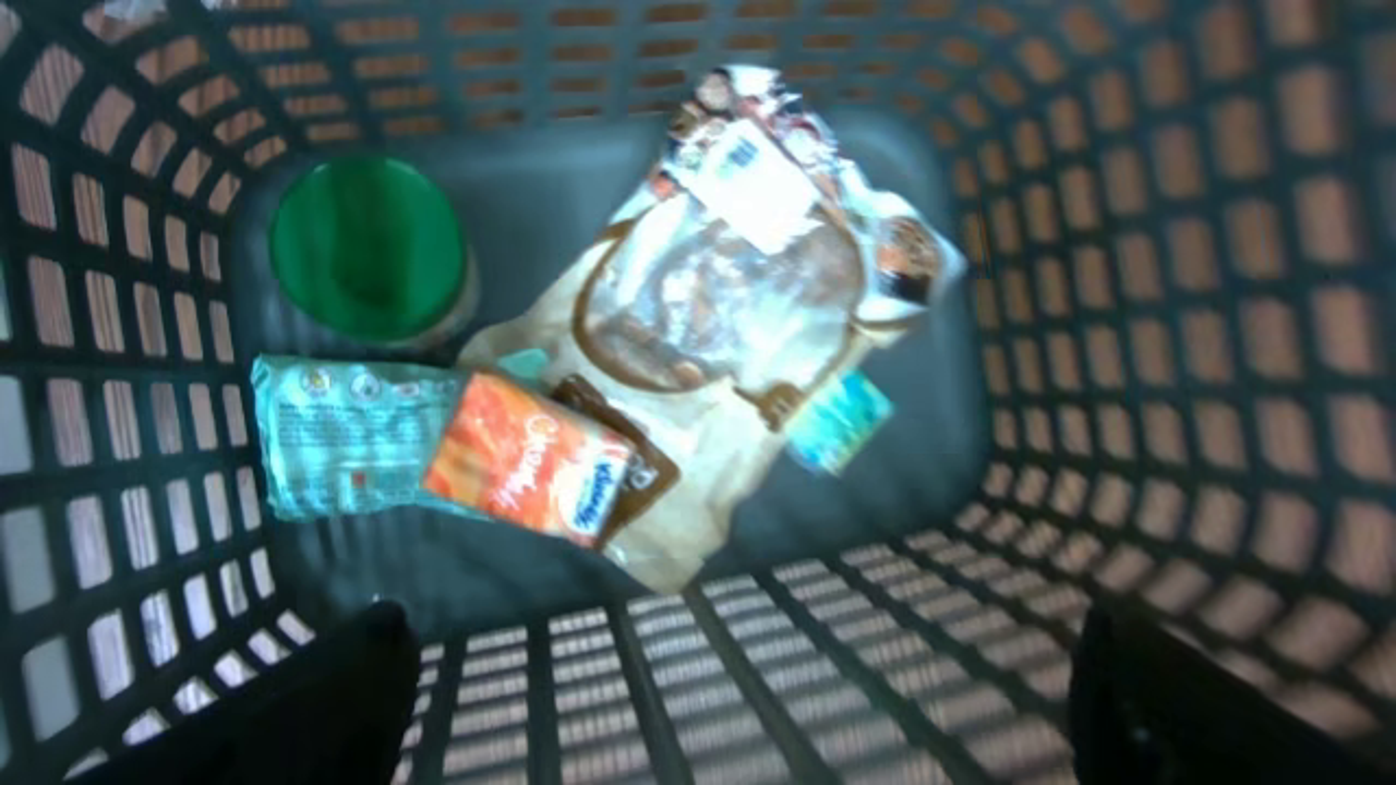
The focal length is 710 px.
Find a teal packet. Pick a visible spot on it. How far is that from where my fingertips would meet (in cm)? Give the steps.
Where the fingertips would meet: at (694, 646), depth: about 9.5 cm
Teal packet: at (328, 432), depth: about 29.7 cm
Forward = object depth - fingertip depth = 29.7 - 9.5 = 20.2 cm
Right of the fingertips: about -15.7 cm
Down from the fingertips: about -1.8 cm
Total distance = sqrt(forward^2 + right^2 + down^2) = sqrt(20.2^2 + (-15.7)^2 + (-1.8)^2) = 25.6 cm
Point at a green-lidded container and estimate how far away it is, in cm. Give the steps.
Location: (367, 247)
Edge pixels: (269, 254), (470, 254)
Apparent size = 470 - 269 = 201 px
Physical size: about 6.8 cm
Depth = focal length * physical size / apparent size = 710 * 6.8 / 201 = 24.0 cm
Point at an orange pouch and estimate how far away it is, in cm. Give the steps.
Location: (524, 472)
Edge pixels: (447, 426), (611, 502)
Apparent size = sqrt((611 - 447)^2 + (502 - 426)^2) = 181 px
Physical size: about 7.1 cm
Depth = focal length * physical size / apparent size = 710 * 7.1 / 181 = 27.9 cm
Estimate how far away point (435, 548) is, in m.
0.334
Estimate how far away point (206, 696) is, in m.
0.234
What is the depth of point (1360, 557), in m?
0.220
